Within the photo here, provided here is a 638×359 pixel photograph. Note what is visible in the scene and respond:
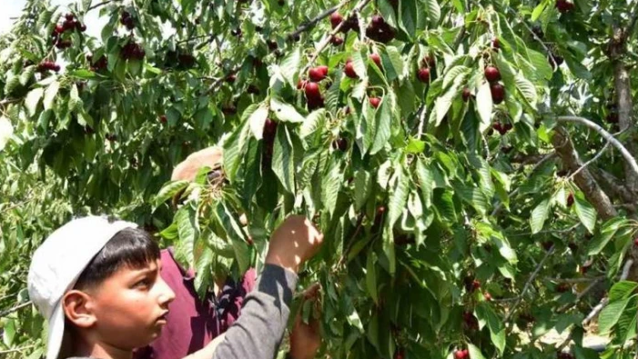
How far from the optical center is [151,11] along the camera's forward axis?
109 inches

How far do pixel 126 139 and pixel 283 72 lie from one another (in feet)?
5.49

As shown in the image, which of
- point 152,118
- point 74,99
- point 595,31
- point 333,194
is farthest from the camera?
point 595,31

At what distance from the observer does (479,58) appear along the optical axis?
148 cm

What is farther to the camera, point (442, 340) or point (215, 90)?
point (215, 90)

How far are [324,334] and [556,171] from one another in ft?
6.25

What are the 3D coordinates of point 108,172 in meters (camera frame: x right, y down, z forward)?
(-0.87, -0.03, 3.03)

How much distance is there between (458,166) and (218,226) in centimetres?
52

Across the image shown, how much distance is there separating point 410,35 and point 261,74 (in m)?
1.52

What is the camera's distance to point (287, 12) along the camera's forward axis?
3713 mm

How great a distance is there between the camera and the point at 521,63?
1.54m

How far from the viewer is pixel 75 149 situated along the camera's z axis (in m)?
2.44

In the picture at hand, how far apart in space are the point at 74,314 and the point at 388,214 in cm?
61

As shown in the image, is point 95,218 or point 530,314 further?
point 530,314

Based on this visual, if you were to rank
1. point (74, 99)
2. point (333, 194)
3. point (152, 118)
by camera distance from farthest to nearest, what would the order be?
point (152, 118) → point (74, 99) → point (333, 194)

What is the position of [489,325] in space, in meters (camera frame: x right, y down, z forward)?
(0.55, 0.47, 2.25)

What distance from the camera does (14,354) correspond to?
12.5ft

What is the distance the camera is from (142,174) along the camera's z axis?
9.69ft

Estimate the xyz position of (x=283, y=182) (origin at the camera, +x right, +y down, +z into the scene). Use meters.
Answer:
(-0.06, 0.00, 1.24)

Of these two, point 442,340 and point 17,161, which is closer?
point 442,340

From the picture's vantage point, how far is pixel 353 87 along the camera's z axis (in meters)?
1.35

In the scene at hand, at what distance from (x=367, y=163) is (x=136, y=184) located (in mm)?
1892

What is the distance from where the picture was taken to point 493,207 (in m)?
2.93
